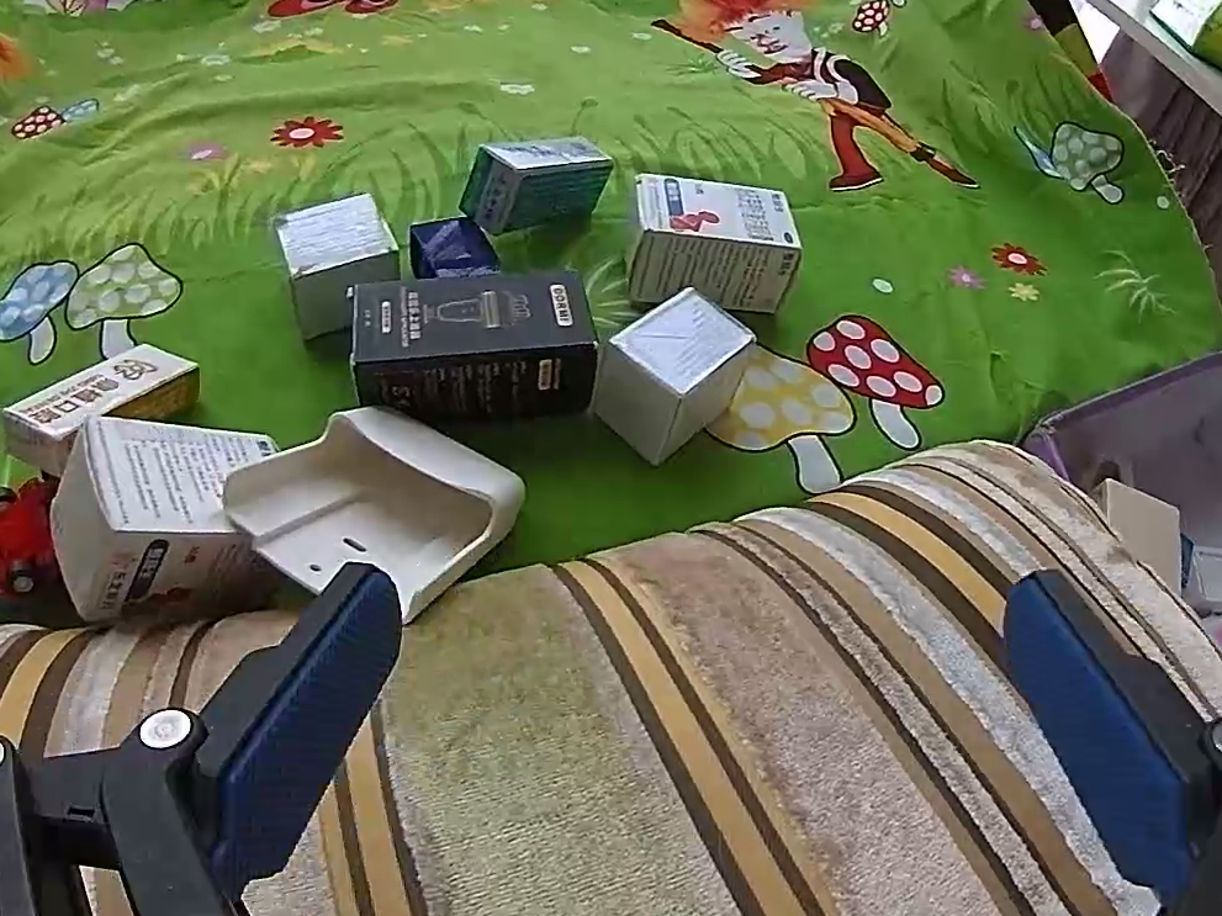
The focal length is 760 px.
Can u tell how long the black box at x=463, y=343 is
About 82 millimeters

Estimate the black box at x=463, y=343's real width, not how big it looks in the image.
About 49 millimeters

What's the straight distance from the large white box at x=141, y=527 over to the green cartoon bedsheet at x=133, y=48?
About 422 millimeters

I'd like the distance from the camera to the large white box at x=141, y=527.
About 142 millimeters

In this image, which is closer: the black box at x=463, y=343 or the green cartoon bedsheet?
The black box

